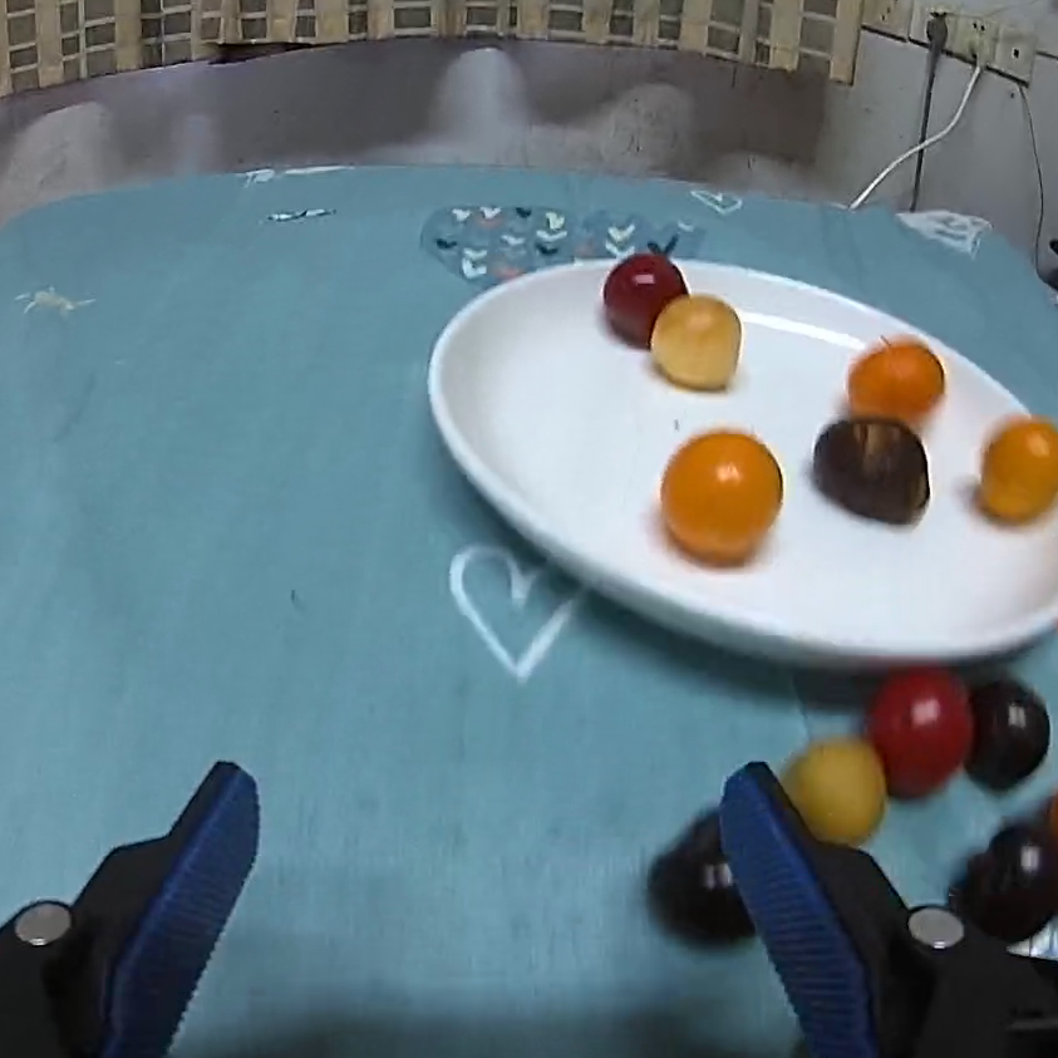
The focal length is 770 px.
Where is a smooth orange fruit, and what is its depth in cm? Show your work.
Location: (721, 488)
Endpoints: (686, 551), (754, 438)
Apparent size = sqrt((754 - 686)**2 + (551 - 438)**2) = 132 px
Physical size ~ 4.1 cm
Distance = focal length * physical size / apparent size = 770 * 4.1 / 132 = 23.9 cm
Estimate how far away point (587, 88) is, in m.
0.915
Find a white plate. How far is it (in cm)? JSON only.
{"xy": [560, 419], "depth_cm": 28.8}
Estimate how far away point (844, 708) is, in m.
0.197
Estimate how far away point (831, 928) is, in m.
0.073
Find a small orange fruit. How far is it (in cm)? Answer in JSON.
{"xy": [901, 380], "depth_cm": 27.8}
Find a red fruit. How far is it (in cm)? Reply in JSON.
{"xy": [923, 726], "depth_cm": 16.7}
